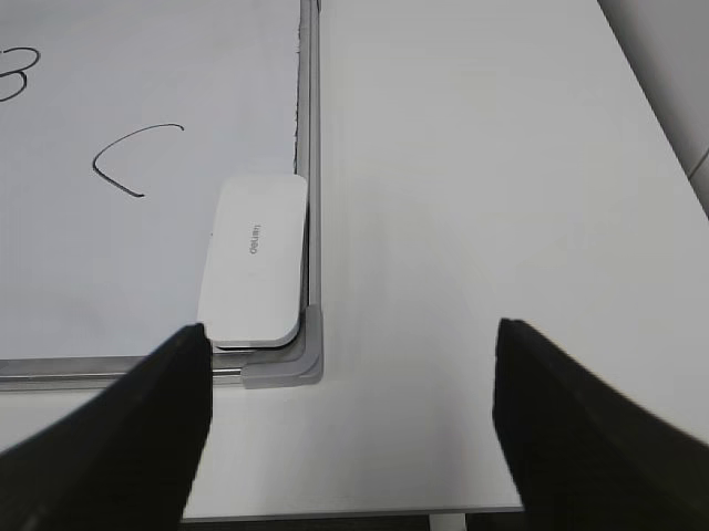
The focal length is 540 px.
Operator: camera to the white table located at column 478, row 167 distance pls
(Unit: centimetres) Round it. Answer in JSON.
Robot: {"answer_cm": 44}
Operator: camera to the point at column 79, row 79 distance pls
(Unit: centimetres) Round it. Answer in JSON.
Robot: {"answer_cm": 49}
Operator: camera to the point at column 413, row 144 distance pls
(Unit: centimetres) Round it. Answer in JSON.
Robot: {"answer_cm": 45}
